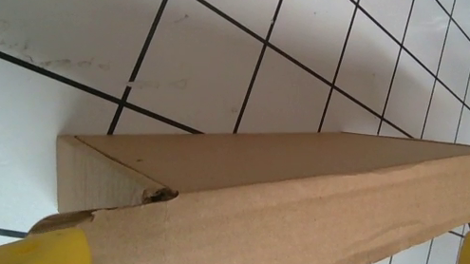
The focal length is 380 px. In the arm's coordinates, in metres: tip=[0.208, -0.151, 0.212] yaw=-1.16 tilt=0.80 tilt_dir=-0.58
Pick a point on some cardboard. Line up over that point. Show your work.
Cardboard: at (227, 223)
Where the gripper would land: (193, 208)
Gap right in the image ~ 0.013 m
Gap up in the image ~ -0.008 m
Image right, in the arm's axes = (cos(yaw), sin(yaw)) = (cos(-1.16), sin(-1.16)) = (0.399, -0.917)
Image up, in the arm's axes = (-sin(yaw), cos(yaw)) = (0.917, 0.399)
Move = gap right * image right + gap up * image up = 0.013 * (0.399, -0.917) + (-0.008) * (0.917, 0.399) = (-0.002, -0.015) m
Goal = tip + move = (0.208, -0.151) + (-0.002, -0.015) = (0.206, -0.166) m
Length of the move = sqrt((-0.002)**2 + (-0.015)**2) = 0.015 m
Lined up to begin with (within 0.02 m)? 0.015 < 0.02, so yes
